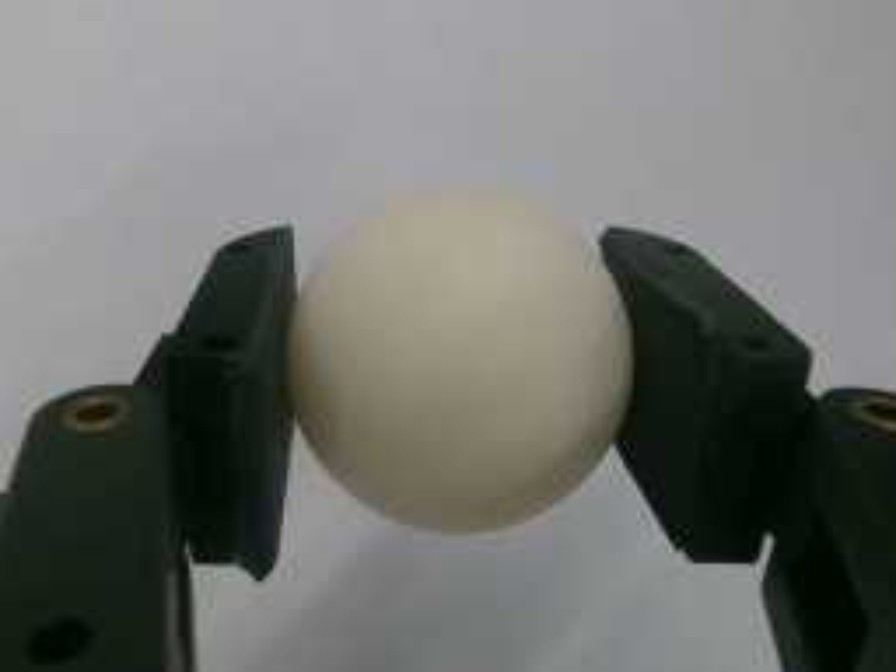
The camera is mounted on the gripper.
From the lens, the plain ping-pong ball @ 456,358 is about 9.1 cm away.
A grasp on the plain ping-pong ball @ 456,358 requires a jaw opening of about 4.5 cm.
